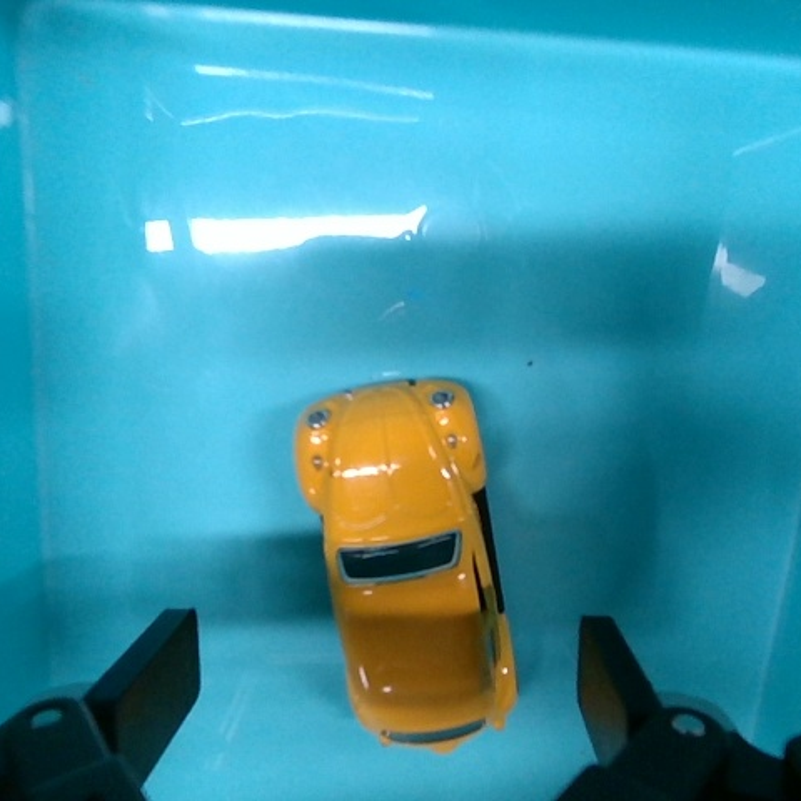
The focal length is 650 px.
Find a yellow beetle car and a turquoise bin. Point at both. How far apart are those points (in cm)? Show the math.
Yellow beetle car: at (389, 459), depth ~ 15.6 cm
Turquoise bin: at (661, 221), depth ~ 17.3 cm
Offset in the image plane ~ 9.5 cm
Depth offset = 17.3 - 15.6 = 1.7 cm
Total distance = sqrt(offset in the image plane**2 + depth offset**2) = sqrt(9.5**2 + 1.7**2) = 9.7 cm
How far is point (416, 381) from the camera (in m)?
0.17
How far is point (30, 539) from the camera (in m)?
0.18
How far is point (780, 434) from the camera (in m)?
0.18
